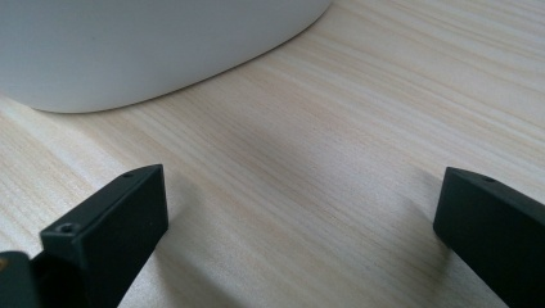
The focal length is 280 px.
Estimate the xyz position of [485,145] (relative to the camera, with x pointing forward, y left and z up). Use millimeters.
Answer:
(115, -89, 4)

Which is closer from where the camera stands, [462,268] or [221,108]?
[462,268]

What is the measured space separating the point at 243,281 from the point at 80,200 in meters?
0.069

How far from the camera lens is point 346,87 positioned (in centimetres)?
12.9

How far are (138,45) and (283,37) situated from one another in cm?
6.7

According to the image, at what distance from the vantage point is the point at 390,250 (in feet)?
0.319

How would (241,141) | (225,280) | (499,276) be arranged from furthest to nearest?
(241,141), (225,280), (499,276)

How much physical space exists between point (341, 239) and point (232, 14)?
95 mm

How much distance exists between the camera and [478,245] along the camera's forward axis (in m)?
0.072

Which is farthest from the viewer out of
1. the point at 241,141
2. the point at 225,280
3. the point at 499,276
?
the point at 241,141

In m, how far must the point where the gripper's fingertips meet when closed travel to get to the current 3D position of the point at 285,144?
0.014

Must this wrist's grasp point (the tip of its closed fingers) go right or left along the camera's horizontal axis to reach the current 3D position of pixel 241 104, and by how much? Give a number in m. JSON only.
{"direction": "left", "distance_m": 0.023}

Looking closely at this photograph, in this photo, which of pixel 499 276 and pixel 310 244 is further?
pixel 310 244

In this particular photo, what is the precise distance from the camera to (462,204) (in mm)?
77

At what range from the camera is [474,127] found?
11.9 centimetres

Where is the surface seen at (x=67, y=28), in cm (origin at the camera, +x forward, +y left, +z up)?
(8.5, 6.3, 3.9)

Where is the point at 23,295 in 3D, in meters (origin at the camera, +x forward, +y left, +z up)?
(0.041, 0.036, -0.021)

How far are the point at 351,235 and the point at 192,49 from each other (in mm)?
94

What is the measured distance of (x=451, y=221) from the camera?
0.081 metres

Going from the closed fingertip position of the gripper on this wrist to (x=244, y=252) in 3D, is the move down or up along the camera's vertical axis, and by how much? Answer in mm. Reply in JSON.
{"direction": "down", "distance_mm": 26}

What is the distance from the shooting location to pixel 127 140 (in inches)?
4.64

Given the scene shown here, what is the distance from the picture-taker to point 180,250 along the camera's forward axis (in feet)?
0.320

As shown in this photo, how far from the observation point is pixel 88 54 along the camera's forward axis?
9.5 cm

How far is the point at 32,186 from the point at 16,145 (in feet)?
0.076

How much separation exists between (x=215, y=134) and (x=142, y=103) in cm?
3.8

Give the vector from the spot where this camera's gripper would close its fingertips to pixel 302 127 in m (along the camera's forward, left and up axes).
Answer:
(0.007, -0.004, 0.020)

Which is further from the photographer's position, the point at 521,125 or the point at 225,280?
the point at 521,125
